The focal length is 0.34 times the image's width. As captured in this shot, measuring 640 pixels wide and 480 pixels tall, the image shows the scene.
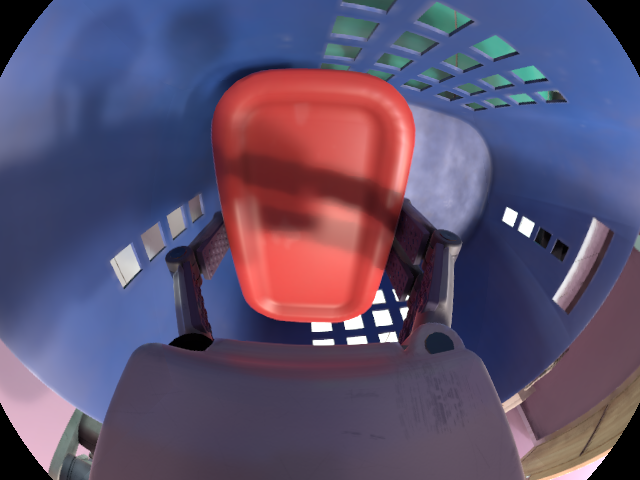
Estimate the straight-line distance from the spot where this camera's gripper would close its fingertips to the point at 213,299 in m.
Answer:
0.12

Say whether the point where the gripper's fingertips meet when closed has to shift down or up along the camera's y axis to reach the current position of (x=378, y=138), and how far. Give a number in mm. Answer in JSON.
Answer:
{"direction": "up", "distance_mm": 41}

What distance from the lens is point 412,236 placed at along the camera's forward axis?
3.89 inches

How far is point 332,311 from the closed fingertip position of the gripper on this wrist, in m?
0.07

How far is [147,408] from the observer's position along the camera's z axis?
0.02 meters

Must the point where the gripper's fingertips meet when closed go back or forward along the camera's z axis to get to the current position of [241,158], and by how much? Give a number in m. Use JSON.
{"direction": "back", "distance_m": 0.035}

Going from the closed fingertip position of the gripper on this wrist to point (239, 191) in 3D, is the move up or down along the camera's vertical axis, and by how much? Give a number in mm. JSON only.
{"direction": "up", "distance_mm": 19}

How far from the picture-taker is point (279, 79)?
7.2cm

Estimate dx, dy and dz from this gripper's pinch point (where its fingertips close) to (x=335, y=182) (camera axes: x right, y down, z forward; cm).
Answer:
(1.4, -2.3, -2.6)

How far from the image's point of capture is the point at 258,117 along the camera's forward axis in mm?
85

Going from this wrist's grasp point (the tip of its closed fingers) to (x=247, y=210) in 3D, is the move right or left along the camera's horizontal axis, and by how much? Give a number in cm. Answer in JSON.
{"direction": "left", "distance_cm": 3.3}

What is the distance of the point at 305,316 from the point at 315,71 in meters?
0.16

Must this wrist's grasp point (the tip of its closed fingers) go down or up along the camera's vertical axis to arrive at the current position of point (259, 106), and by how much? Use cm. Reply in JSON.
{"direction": "up", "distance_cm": 5.4}

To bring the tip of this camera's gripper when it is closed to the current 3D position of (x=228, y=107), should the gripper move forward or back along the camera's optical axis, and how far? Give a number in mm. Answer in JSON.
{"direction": "back", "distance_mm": 52}

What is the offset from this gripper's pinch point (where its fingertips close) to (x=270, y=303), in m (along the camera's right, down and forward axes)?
(-0.032, 0.054, 0.028)

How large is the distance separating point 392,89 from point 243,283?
14.3 centimetres

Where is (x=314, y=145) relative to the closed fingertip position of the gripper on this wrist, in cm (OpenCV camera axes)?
(0.4, -3.8, -3.7)

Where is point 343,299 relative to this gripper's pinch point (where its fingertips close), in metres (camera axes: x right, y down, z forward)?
(0.024, 0.049, 0.024)

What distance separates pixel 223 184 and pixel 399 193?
8.9cm

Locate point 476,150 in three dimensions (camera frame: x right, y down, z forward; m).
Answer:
(0.197, -0.113, 0.206)
